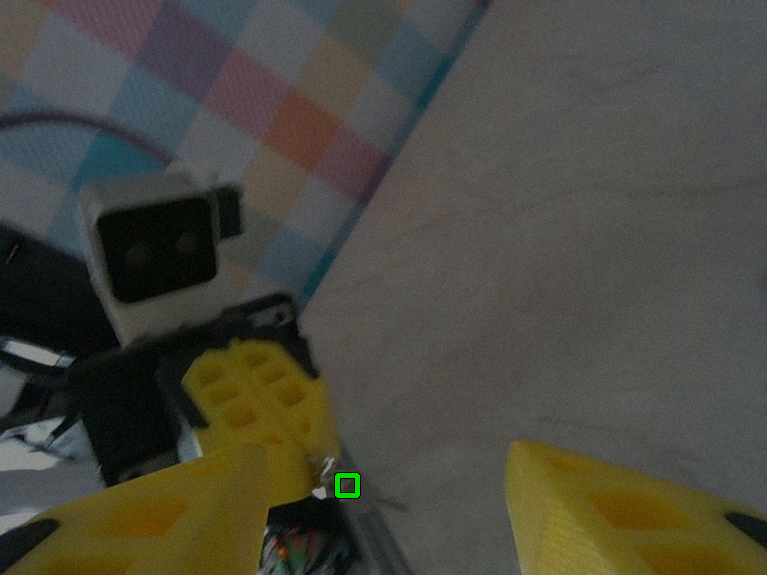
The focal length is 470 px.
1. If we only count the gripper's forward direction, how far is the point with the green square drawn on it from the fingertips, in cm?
4.2 cm.
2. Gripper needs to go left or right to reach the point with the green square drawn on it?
Left.
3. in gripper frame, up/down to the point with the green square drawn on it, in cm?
5.4 cm down.
